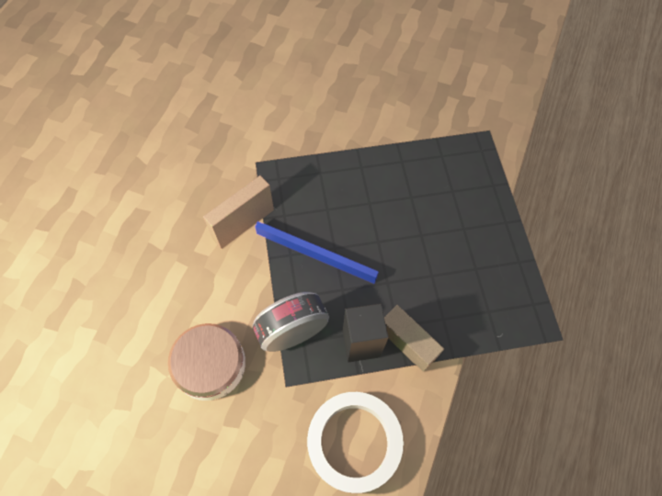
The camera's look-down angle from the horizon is 66°.
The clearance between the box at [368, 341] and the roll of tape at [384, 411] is 39 mm.
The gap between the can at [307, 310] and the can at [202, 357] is 22 mm.
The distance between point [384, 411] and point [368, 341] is 96 mm.
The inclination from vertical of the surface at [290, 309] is 87°.
